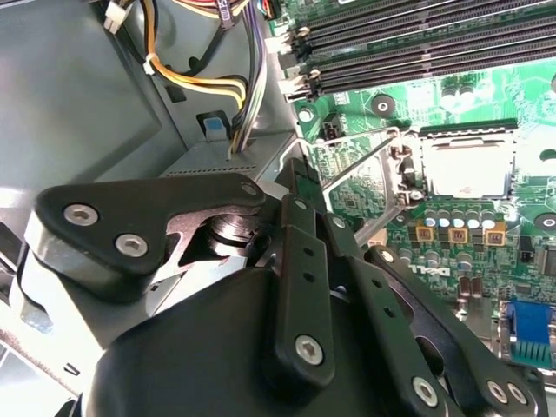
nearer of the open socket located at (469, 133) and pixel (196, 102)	open socket located at (469, 133)
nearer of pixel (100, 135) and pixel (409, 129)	pixel (409, 129)
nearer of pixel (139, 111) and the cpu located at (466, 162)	cpu located at (466, 162)
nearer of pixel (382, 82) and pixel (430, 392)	pixel (430, 392)
